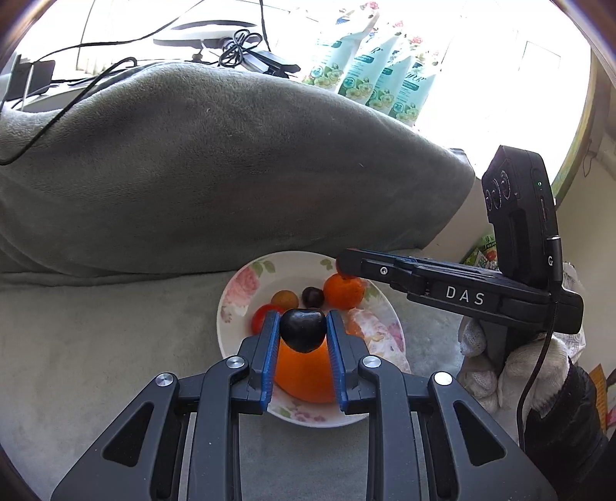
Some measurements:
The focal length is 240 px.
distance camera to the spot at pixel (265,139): 15.7 centimeters
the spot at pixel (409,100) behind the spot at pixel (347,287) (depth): 14.3 centimeters
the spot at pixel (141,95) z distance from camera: 9.2 centimeters
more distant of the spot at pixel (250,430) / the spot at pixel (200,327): The spot at pixel (200,327)
